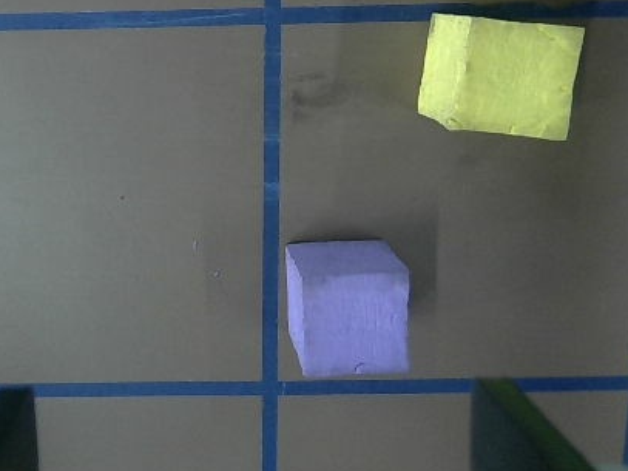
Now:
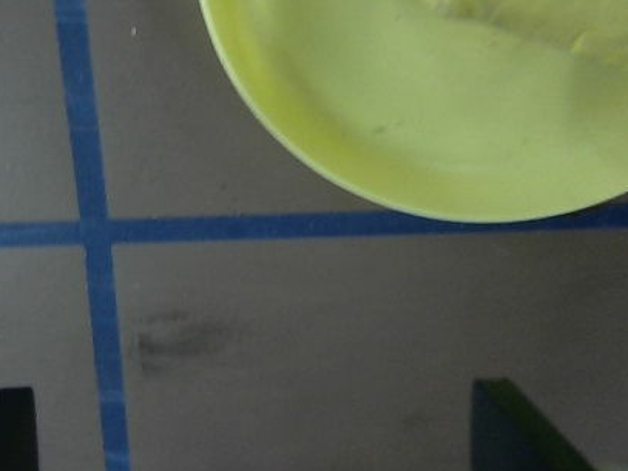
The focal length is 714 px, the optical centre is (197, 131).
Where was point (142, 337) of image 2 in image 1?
[295, 92]
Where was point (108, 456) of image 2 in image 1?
[266, 185]
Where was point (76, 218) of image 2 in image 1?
[262, 6]
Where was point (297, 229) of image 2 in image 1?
[394, 16]
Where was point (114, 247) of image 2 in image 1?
[283, 27]
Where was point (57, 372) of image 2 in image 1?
[239, 117]
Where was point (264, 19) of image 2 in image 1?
out of view
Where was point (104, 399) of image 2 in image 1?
[267, 138]
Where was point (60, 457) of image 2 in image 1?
[234, 185]
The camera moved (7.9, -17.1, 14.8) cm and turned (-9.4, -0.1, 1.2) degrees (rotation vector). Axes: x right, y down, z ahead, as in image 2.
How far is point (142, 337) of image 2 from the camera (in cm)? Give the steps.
Match in image 1: (295, 92)
Lens distortion: small
With the camera's turn undone = (295, 92) rotated by (9.4, 0.1, -1.2) degrees = (296, -30)
Parallax in y = -30 - 337 = -367 px
Pixels from centre = -30 - 131 = -161 px
Depth = (focal length * move down - pixels from centre * move ahead) / parallax = (714 * (-17.1) - (-161) * 14.8) / (-367) = (-12209.4 - (-2382.8)) / (-367) = -9826.6 / (-367) = 26.8 cm
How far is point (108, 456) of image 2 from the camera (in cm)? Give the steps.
Match in image 1: (266, 185)
Lens distortion: small
With the camera's turn undone = (266, 185) rotated by (9.4, 0.1, -1.2) degrees = (267, 66)
Parallax in y = 66 - 456 = -390 px
Pixels from centre = 66 - 131 = -65 px
Depth = (focal length * move down - pixels from centre * move ahead) / parallax = (714 * (-17.1) - (-65) * 14.8) / (-390) = (-12209.4 - (-962)) / (-390) = -11247.4 / (-390) = 28.8 cm
